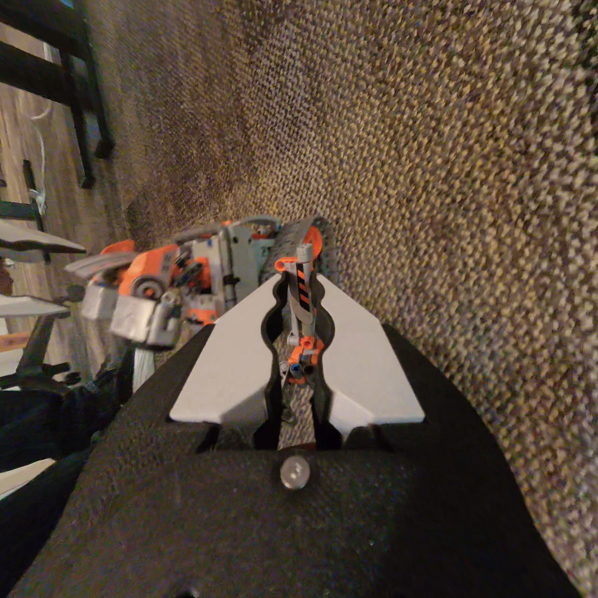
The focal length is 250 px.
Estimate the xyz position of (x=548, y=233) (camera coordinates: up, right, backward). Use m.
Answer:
(0.043, 0.164, -0.165)

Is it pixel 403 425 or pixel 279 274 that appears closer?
pixel 403 425

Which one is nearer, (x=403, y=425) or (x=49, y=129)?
(x=403, y=425)

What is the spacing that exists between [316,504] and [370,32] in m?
0.322

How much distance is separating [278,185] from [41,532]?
49.4cm

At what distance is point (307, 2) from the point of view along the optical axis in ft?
0.817

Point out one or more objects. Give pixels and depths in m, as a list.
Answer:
- wooden floor [51, 207]: 1.176 m

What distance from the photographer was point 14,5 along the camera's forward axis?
51.2cm

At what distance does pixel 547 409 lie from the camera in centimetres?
17.7

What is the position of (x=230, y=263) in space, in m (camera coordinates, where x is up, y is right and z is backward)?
(0.028, -0.056, -0.204)

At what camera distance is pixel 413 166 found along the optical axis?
210 millimetres

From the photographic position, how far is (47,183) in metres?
1.165

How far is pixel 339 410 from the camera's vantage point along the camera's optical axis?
2.75 inches

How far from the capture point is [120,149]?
591 millimetres

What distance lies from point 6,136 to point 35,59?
6.410ft

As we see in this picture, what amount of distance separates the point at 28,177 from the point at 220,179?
1757mm

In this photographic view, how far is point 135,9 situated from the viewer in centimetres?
46.1

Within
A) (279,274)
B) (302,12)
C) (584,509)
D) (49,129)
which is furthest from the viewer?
(49,129)
